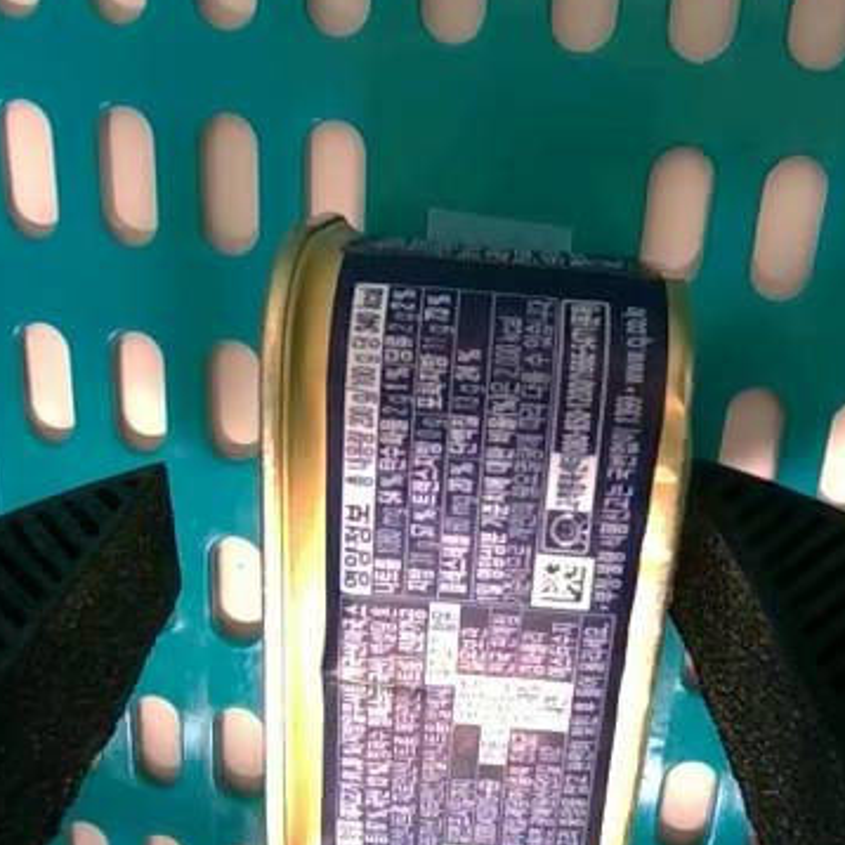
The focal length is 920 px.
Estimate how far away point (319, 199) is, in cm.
15.8
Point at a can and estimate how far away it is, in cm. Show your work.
Pixel: (489, 593)
Endpoints: (262, 552), (674, 572)
Apparent size = √((674 − 262)² + (572 − 552)²) = 412 px
Physical size ≈ 5.3 cm
Distance = focal length × physical size / apparent size = 920 × 5.3 / 412 = 11.8 cm
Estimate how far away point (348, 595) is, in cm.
11.8
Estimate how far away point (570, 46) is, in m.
0.147
